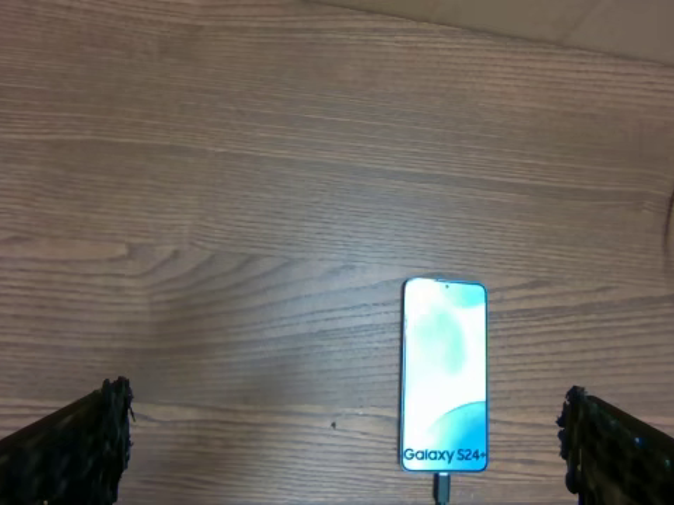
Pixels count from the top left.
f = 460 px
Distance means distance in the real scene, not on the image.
Query: How far are point 80,396 and point 274,286 from each other? A rough figure will do.
Result: 166 mm
Query: Measure point 423,314 to point 514,45, straight line. A rough figure will do.
Result: 301 mm
Query: What is the true 3D distance from point 326,63 to point 635,160? A rough figure will do.
Result: 331 mm
Query: Say the depth of point 635,160. A rough figure will do.
Result: 460 mm
Query: Let me know the depth of point 24,180. A rough figure will do.
Result: 371 mm
